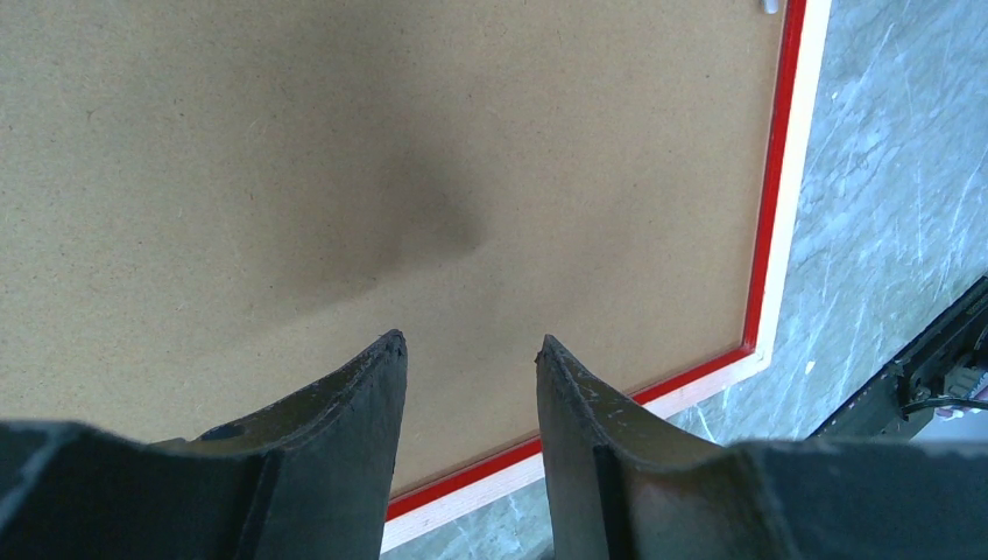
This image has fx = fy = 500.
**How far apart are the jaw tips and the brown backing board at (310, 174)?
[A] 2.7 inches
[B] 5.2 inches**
A

